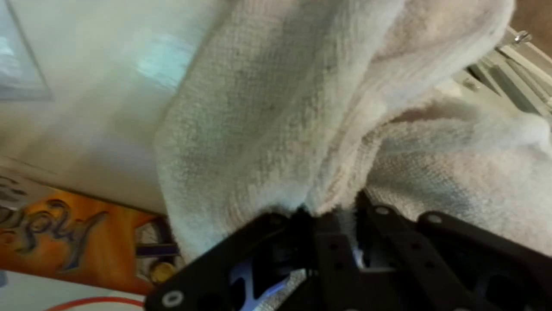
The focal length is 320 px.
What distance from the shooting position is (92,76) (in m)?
0.136

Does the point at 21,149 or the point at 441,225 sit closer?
the point at 441,225

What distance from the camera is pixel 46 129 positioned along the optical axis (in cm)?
15.6

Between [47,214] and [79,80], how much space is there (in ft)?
0.285

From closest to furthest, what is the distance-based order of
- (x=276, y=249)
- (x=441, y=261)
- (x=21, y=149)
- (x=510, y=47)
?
1. (x=441, y=261)
2. (x=276, y=249)
3. (x=21, y=149)
4. (x=510, y=47)

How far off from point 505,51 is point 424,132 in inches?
26.93

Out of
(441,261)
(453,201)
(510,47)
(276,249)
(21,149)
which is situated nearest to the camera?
(441,261)

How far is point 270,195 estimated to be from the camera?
12.3 centimetres

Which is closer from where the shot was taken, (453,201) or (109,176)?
(453,201)

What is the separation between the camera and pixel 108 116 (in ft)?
0.500

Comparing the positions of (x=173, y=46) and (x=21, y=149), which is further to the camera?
(x=21, y=149)

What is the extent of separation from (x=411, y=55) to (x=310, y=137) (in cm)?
4.7

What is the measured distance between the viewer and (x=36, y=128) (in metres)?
0.155

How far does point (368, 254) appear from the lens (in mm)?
127

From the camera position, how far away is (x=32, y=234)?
0.546 feet

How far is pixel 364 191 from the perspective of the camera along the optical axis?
0.468 ft

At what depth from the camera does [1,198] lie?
0.167 m

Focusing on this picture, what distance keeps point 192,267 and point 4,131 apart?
5.22 inches

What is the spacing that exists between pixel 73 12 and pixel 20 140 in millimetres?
84

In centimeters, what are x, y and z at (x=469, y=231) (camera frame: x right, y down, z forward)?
(6.8, 2.6, 11.3)

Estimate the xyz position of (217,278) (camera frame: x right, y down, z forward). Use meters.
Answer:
(-0.018, 0.035, 0.091)

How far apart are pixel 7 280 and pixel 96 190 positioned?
0.197ft

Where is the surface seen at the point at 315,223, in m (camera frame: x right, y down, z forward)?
(0.014, 0.025, 0.121)
